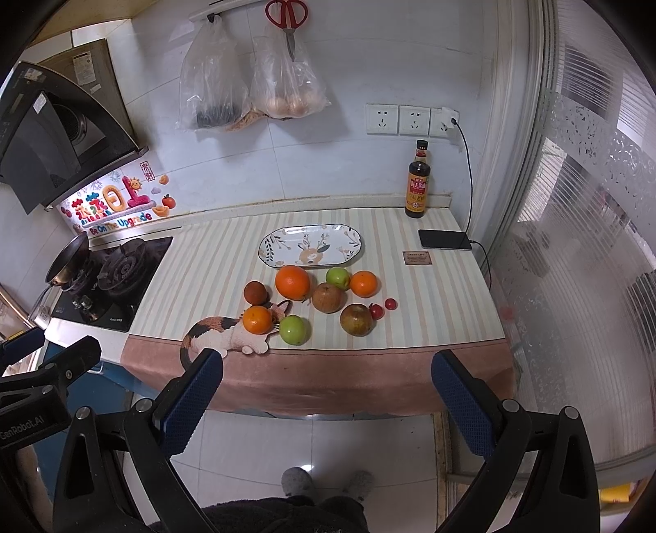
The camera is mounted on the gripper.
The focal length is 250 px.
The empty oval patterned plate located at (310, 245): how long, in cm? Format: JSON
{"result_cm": 28.7}
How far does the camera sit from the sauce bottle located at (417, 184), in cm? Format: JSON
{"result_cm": 64.9}
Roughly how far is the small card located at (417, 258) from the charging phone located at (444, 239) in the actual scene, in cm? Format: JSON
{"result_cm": 11.6}
